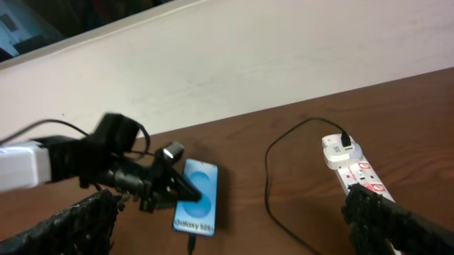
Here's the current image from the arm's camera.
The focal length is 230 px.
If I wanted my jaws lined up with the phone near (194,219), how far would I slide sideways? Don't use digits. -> Left five centimetres.
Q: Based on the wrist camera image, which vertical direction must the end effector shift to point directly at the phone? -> Down.
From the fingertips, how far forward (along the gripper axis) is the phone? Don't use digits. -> Twenty-two centimetres.
